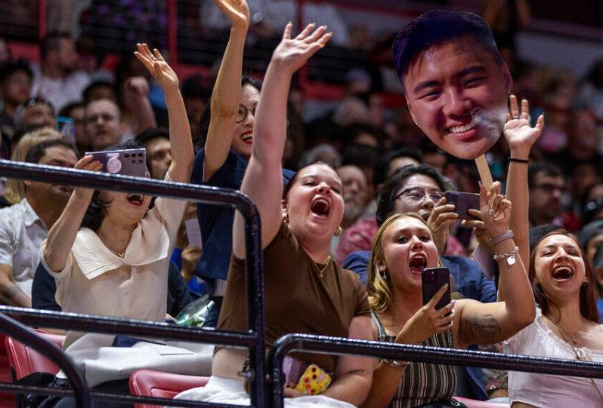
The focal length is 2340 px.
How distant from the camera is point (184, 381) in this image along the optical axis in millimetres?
7194

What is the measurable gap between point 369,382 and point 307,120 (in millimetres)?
11235

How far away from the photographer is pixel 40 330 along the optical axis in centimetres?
857

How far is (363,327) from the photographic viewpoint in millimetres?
6781

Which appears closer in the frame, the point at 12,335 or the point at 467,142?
the point at 12,335

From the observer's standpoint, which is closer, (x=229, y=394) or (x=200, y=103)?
(x=229, y=394)

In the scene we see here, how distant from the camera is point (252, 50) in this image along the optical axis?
55.8 feet

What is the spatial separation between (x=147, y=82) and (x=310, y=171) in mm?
6649

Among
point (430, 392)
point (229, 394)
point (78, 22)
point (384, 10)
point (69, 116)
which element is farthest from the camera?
point (384, 10)

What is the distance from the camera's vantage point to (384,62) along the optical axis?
1912cm

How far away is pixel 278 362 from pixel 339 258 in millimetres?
4616

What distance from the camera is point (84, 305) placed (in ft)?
26.0

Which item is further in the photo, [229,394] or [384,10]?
[384,10]

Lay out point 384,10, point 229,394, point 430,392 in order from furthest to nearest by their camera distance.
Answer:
point 384,10 → point 430,392 → point 229,394

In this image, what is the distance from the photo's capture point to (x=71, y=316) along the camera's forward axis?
17.9 feet

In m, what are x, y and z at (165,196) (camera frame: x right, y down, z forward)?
(-0.33, -0.02, 5.68)

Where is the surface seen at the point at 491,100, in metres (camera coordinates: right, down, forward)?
(0.61, -0.33, 7.51)

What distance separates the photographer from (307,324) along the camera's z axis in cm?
643

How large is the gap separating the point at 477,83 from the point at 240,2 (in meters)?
0.82

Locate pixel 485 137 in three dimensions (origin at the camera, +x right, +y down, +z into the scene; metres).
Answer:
(0.59, -0.21, 7.49)

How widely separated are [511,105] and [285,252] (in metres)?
1.77

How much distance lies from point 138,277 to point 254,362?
2.48 meters

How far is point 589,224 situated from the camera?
13.3m
